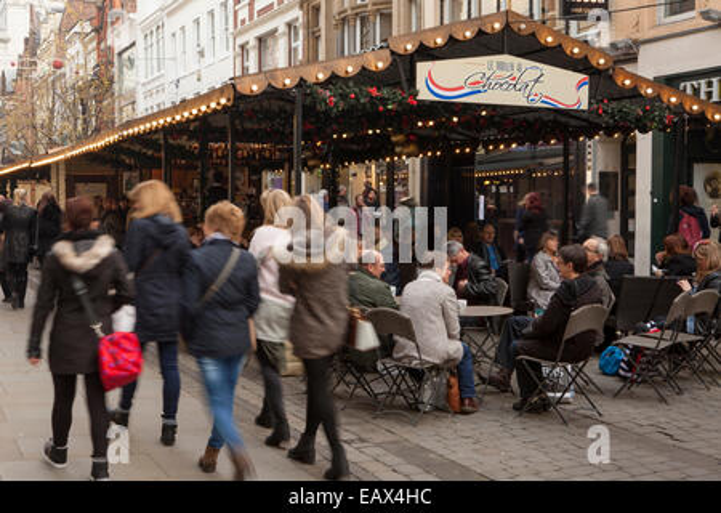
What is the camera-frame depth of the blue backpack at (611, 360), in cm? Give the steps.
Edges: (612, 345), (612, 376)
Physical size parallel to the image plane ≈ 31.0 cm
Apparent size = 376 − 345 = 31 px
Focal length ≈ 950 px
Distance = focal length × physical size ÷ apparent size = 950 × 31.0 ÷ 31 = 950.0 cm
